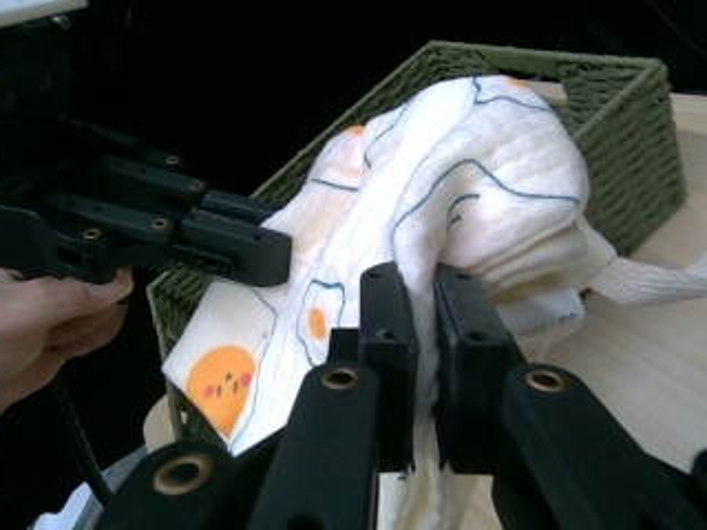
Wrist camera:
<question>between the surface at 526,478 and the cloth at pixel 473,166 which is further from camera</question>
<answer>The more distant is the cloth at pixel 473,166.</answer>
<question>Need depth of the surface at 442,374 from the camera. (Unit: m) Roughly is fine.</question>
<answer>0.08 m or so.</answer>
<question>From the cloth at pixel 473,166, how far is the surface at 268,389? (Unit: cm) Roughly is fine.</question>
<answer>roughly 10 cm</answer>
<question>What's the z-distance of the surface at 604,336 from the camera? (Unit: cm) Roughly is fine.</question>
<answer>It's roughly 32 cm from the lens.</answer>
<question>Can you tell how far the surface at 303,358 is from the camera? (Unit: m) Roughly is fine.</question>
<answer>Close to 0.15 m.</answer>
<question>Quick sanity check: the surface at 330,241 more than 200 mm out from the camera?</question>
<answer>no</answer>
